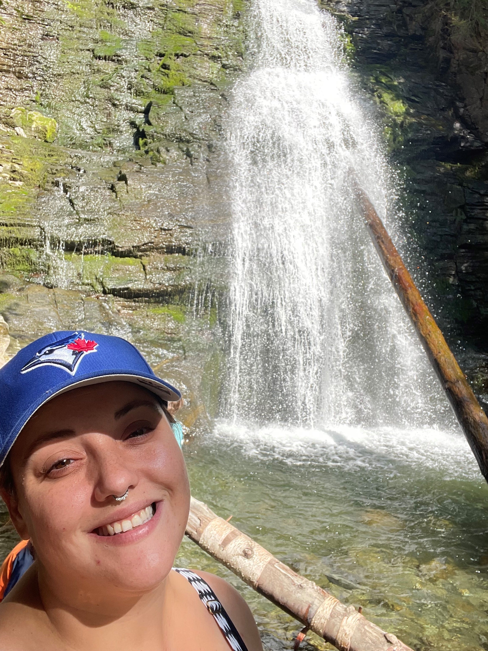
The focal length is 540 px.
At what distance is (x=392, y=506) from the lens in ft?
16.3

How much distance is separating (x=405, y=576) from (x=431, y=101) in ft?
36.1

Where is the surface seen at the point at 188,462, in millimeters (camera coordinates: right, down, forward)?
(-611, 1502, 5922)

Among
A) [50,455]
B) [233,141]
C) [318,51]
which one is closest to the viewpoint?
[50,455]

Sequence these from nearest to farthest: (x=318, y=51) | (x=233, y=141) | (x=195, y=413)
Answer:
(x=195, y=413) → (x=233, y=141) → (x=318, y=51)

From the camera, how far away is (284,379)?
8.47 meters

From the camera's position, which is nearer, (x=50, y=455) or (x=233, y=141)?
(x=50, y=455)

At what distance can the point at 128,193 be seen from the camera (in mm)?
8844

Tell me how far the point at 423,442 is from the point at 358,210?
4.42 m

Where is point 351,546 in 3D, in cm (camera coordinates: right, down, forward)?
(83, 172, 418)

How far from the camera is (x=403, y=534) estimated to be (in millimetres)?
4410

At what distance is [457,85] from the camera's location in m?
12.3

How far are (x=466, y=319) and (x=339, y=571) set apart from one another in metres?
7.11

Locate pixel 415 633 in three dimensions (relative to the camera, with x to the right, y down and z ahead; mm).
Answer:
(978, 1758, 3072)

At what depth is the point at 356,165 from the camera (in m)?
10.6

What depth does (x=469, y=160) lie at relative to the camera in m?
11.3

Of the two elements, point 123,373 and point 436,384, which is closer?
point 123,373

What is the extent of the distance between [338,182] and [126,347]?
9.64m

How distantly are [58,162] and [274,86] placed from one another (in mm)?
5190

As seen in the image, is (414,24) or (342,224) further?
(414,24)

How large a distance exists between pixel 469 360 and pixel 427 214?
282cm

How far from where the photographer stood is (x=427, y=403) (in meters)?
8.69

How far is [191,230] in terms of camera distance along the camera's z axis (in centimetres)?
864
